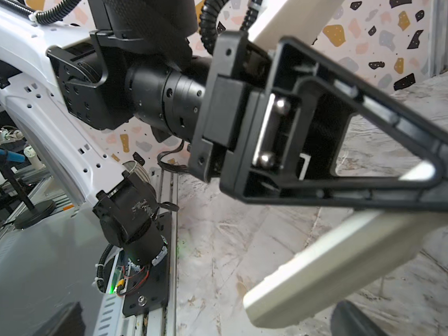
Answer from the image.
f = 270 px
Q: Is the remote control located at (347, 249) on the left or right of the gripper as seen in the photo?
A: right
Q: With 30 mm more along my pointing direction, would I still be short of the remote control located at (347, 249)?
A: No
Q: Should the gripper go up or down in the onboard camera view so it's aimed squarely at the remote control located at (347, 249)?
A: up
